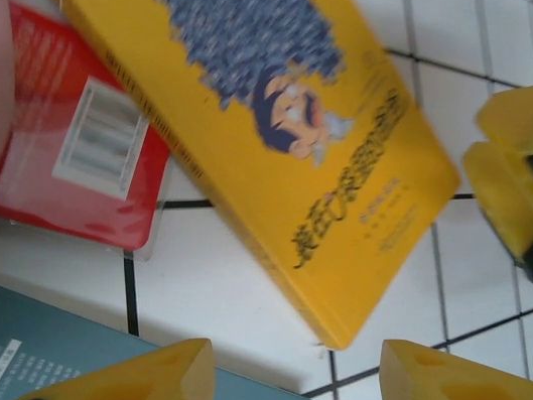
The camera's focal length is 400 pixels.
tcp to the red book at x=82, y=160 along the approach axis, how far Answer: about 7 cm
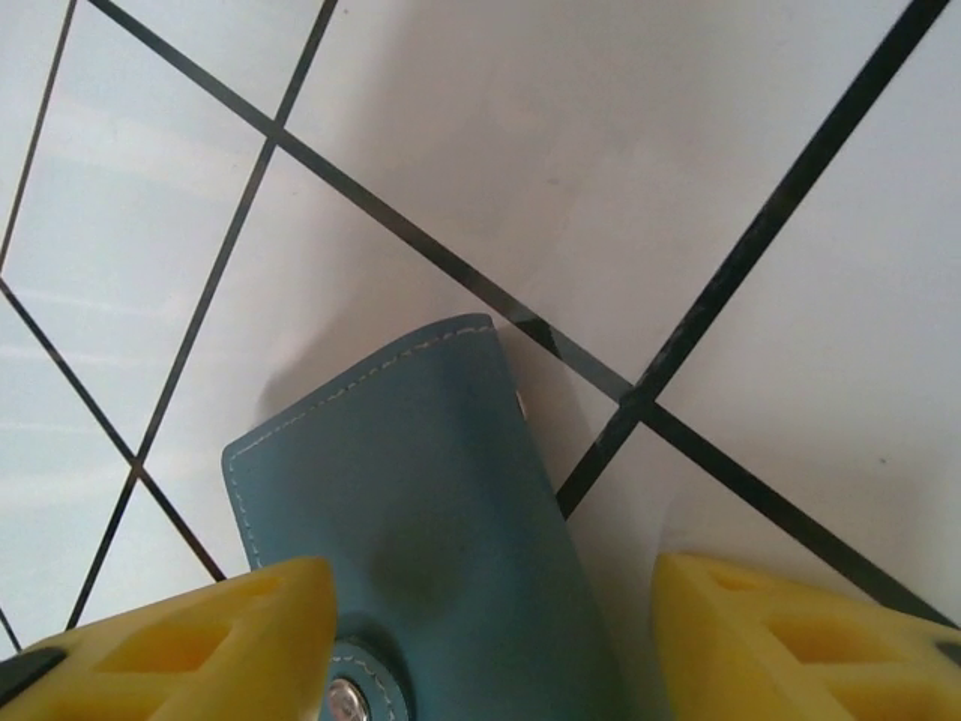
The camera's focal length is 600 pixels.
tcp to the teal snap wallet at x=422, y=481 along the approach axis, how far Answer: about 1 cm
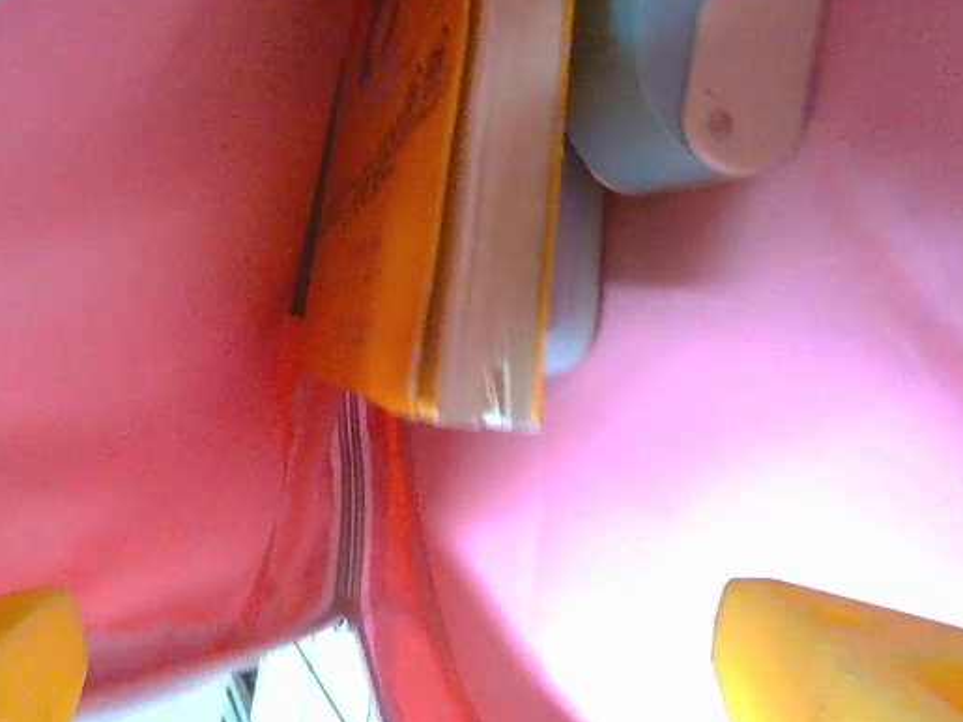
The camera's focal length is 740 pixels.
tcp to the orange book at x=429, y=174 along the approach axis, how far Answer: about 8 cm
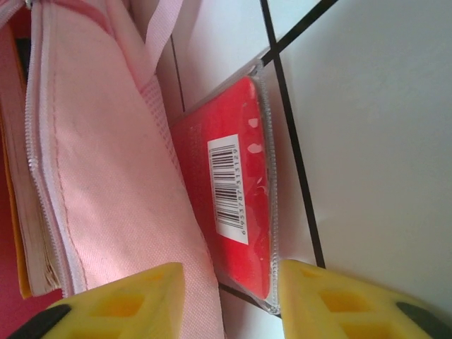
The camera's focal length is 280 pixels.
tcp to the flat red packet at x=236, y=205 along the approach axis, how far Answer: about 2 cm
